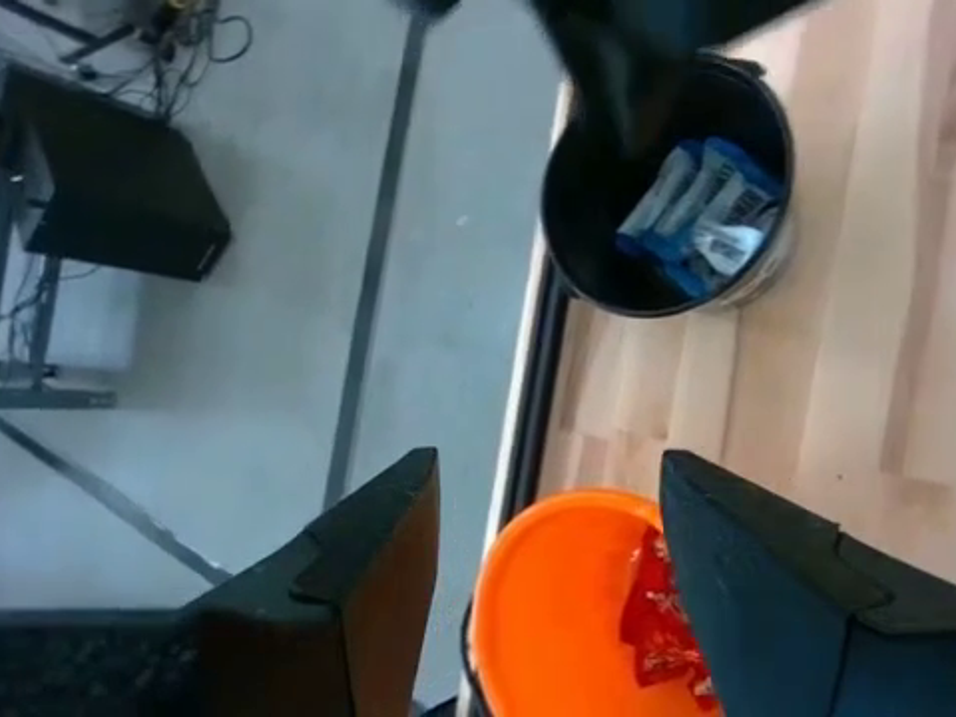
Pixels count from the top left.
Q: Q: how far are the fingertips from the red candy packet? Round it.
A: 35 cm
